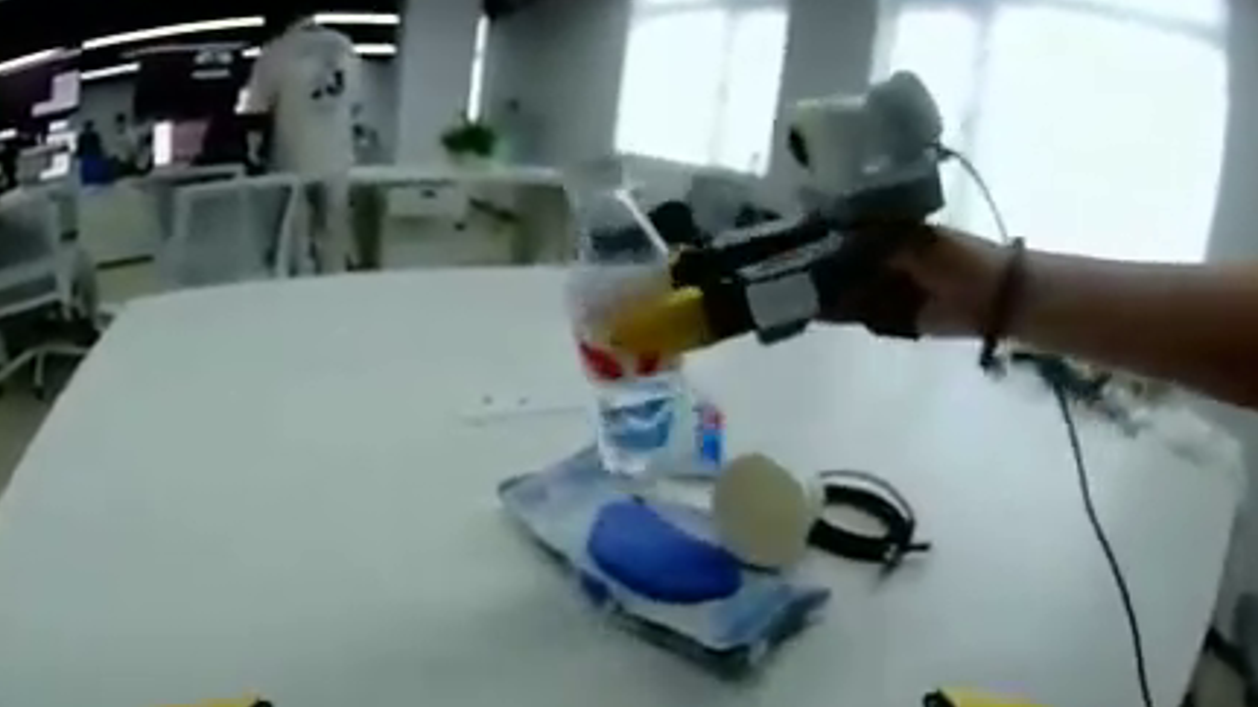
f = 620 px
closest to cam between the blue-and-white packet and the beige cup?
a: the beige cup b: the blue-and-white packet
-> b
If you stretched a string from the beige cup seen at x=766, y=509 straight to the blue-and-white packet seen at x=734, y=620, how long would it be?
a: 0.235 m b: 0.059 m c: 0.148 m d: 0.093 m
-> d
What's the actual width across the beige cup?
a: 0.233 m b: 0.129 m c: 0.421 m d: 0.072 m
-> d
